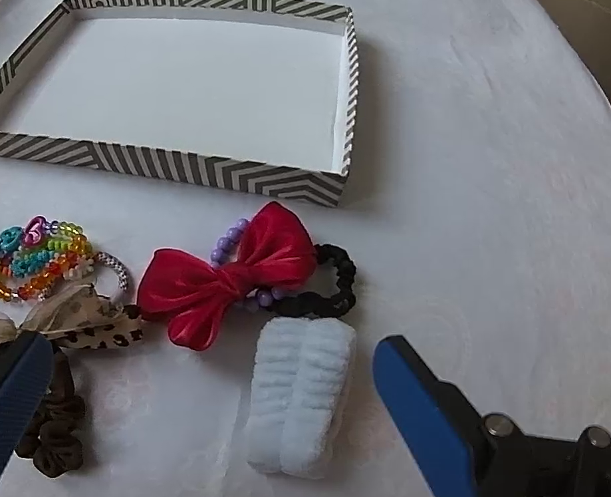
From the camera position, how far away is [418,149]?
1.061 feet

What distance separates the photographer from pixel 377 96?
1.146 feet

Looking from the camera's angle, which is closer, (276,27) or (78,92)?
(78,92)

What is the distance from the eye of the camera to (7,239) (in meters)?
0.22

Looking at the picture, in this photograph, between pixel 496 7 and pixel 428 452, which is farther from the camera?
pixel 496 7

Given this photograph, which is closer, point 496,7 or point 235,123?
point 235,123

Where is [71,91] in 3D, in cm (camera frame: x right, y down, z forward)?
(-21.6, -15.0, 31.7)

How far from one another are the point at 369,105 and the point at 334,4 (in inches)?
4.79

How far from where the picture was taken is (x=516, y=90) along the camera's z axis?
38.7 cm

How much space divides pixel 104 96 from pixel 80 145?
0.317ft

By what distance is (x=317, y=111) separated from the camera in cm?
33.0

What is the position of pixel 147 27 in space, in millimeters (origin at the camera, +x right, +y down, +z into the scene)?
(-162, -242, 372)

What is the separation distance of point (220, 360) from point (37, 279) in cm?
12.9

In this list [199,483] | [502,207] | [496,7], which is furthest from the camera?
[496,7]

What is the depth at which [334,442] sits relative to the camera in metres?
0.21

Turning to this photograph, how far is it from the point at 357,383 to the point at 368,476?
0.06m

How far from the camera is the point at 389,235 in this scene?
0.28 metres

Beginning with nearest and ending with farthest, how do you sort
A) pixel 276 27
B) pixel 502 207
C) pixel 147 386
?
pixel 147 386 → pixel 502 207 → pixel 276 27

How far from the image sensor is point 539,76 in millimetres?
402

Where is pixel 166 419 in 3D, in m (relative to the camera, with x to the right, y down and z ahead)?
(-0.073, 0.098, 0.205)

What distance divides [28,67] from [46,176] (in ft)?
0.53

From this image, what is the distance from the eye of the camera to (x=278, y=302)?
23.0cm

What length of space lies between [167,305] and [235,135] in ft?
0.50
